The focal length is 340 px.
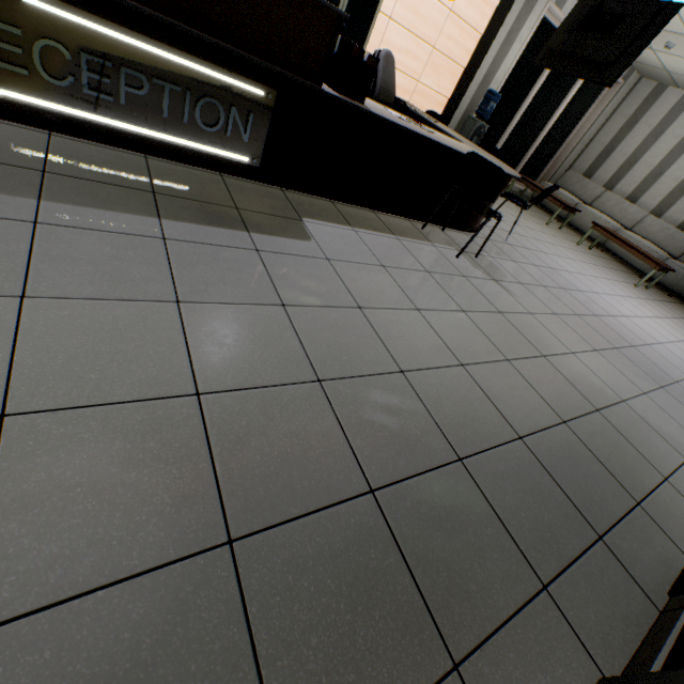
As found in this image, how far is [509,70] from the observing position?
6.70 m

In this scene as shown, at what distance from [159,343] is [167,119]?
180 centimetres

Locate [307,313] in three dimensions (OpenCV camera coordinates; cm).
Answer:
(-18, -15, 181)

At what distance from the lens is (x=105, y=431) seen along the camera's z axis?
1.01m

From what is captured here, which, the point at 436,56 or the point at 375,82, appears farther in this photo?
the point at 436,56

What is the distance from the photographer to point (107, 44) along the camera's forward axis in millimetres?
1894

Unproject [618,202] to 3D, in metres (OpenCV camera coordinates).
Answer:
(6.90, -3.49, 8.55)

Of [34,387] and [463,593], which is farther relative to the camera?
[463,593]

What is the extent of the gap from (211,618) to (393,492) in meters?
0.68

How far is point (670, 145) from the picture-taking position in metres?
7.83

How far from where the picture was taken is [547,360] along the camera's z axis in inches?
103

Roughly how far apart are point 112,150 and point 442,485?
2758 millimetres

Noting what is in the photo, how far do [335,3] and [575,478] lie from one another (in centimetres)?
593

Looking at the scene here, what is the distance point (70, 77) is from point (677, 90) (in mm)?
11567

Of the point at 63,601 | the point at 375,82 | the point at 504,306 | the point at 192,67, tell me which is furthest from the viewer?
the point at 375,82

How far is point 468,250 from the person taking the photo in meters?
3.85

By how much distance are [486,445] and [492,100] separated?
7.49 metres

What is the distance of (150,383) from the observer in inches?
46.1

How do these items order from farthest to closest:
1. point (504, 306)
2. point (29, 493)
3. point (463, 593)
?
point (504, 306) > point (463, 593) > point (29, 493)

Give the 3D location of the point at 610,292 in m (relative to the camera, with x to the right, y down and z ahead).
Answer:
(4.22, -0.78, 5.36)

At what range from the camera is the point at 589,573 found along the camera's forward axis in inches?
52.9

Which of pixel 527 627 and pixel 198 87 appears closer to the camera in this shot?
pixel 527 627

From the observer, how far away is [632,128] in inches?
330
